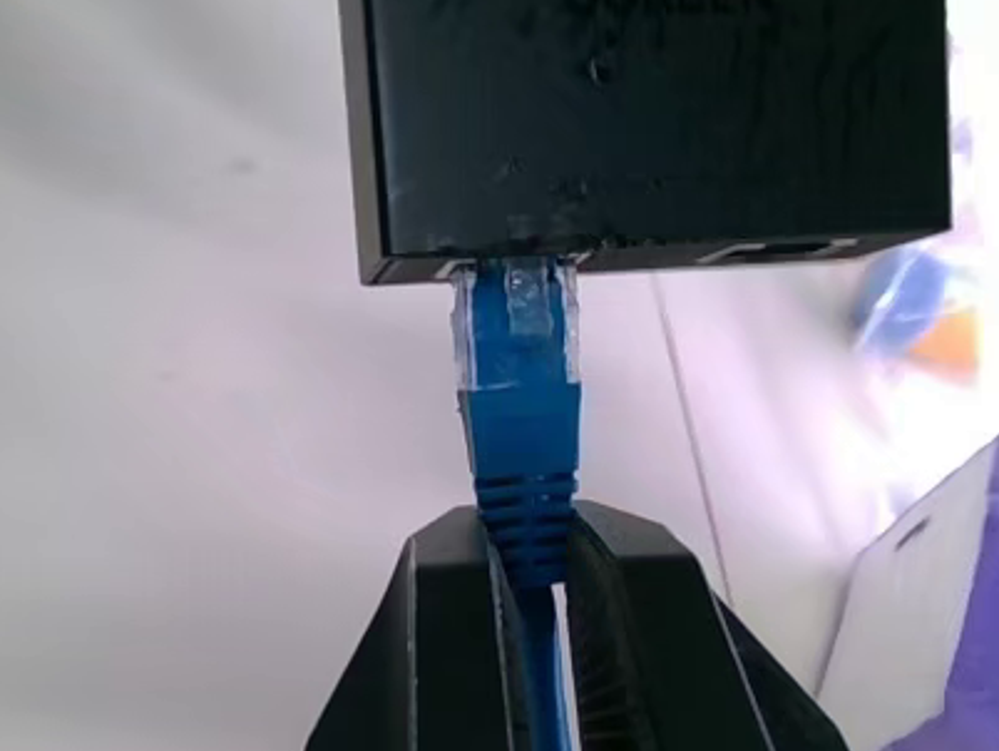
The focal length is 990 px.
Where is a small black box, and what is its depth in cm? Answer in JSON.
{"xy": [612, 90], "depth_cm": 7.9}
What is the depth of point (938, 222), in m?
0.083
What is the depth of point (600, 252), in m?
0.082
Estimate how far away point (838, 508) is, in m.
0.283
